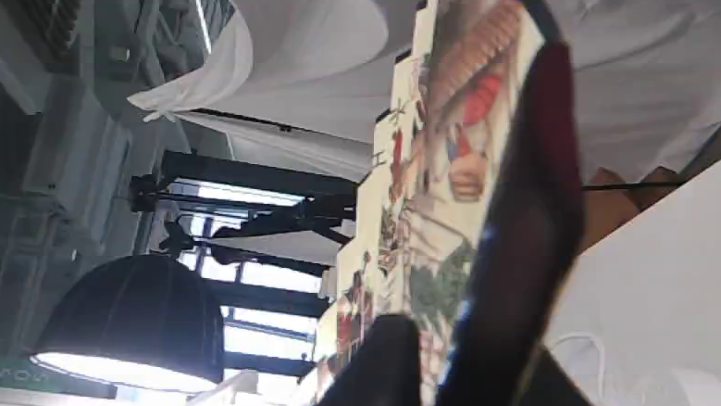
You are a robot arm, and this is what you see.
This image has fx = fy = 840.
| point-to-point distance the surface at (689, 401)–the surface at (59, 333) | 3.32 metres |
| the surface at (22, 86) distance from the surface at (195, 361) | 2.03 metres |
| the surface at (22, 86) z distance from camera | 4.61 metres |
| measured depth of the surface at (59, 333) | 3.53 metres |
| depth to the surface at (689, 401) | 0.54 metres |
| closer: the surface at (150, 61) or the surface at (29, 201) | the surface at (29, 201) |
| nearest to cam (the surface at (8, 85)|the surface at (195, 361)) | the surface at (195, 361) |
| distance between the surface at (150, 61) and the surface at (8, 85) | 1.36 metres |
